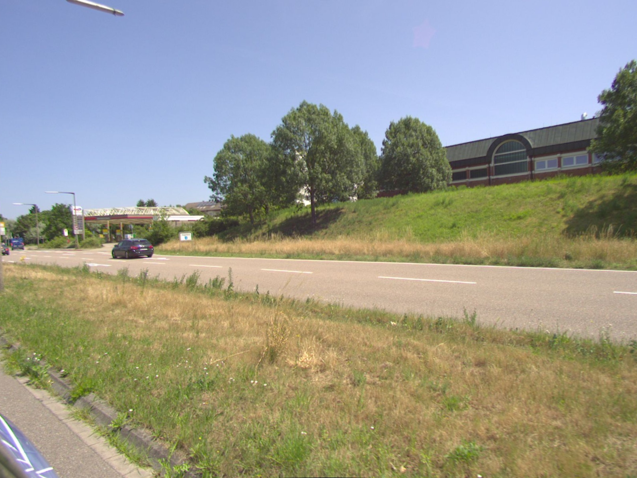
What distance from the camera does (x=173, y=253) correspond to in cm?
3344

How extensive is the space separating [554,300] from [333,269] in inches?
342

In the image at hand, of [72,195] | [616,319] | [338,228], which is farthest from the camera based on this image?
[72,195]

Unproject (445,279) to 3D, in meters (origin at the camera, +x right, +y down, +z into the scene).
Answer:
(3.60, 1.10, 11.16)

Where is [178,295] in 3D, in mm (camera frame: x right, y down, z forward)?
(-3131, 1237, 8966)

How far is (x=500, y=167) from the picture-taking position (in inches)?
1633

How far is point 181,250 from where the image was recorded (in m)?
34.3

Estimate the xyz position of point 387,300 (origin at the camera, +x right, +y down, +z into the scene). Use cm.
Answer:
(149, 129, 858)

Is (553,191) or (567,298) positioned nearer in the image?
(567,298)

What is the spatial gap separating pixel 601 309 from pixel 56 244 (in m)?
86.3

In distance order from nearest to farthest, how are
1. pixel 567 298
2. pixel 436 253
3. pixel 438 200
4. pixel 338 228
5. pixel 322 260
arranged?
pixel 567 298, pixel 436 253, pixel 322 260, pixel 438 200, pixel 338 228

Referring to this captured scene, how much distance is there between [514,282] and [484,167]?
36288 mm

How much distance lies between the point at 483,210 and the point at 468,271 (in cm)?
1386

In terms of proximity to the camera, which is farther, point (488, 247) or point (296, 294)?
point (488, 247)

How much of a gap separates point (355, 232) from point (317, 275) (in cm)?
1755

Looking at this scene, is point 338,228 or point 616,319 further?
point 338,228

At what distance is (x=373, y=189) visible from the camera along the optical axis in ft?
151

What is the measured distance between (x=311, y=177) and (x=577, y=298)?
87.3 ft

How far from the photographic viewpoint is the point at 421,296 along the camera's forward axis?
885 centimetres

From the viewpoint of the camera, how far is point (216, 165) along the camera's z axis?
132 ft

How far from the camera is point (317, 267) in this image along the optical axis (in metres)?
16.4

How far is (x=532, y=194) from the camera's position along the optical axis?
24241 mm

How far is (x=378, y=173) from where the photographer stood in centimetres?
4044
